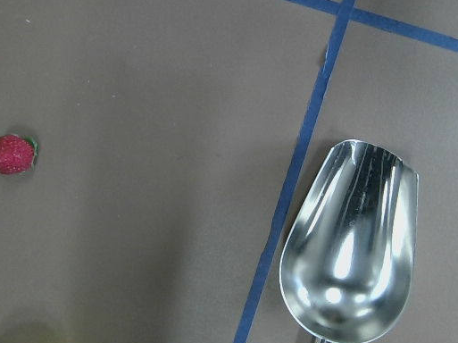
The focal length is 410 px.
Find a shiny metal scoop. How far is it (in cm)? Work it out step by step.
Location: (348, 255)
Opposite edges: (286, 244), (413, 253)
Apparent span = √((413 - 286)² + (253 - 244)²) = 127 px
True span ≈ 9.9 cm
Depth = focal length · true span / apparent span = 410 · 9.9 / 127 = 32.0 cm
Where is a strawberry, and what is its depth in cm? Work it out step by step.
Location: (12, 153)
Opposite edges: (6, 174), (17, 136)
Apparent span = √((17 - 6)² + (174 - 136)²) = 40 px
True span ≈ 3.0 cm
Depth = focal length · true span / apparent span = 410 · 3.0 / 40 = 30.8 cm
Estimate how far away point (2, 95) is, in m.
0.336
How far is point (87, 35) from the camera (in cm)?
33.2
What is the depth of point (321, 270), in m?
0.321
